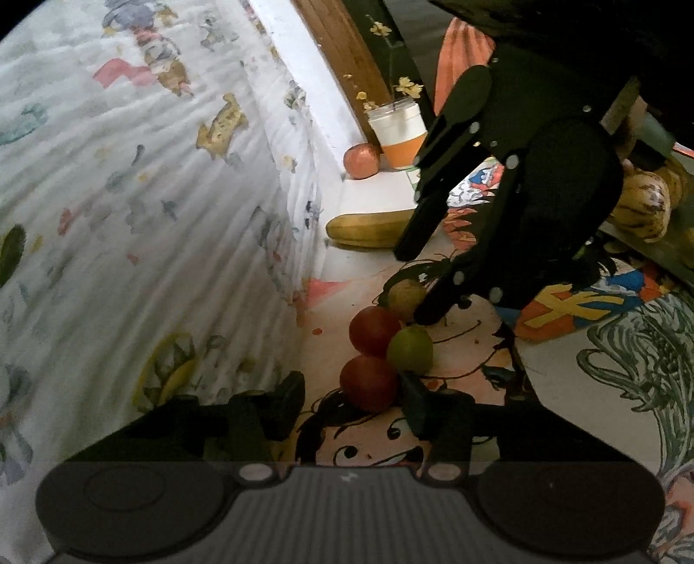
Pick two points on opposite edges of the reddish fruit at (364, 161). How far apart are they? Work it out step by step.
Actual size: about 6.4 cm
Edges: (342, 161), (381, 161)
Apparent size = 381 - 342 = 39 px
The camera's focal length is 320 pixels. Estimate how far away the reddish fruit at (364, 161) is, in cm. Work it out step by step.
Distance = focal length * actual size / apparent size = 320 * 6.4 / 39 = 52.5 cm
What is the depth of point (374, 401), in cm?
15.1
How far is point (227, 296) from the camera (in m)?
0.129
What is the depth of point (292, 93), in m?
0.286
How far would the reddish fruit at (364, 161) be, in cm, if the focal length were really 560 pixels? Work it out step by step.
Distance = focal length * actual size / apparent size = 560 * 6.4 / 39 = 91.9 cm
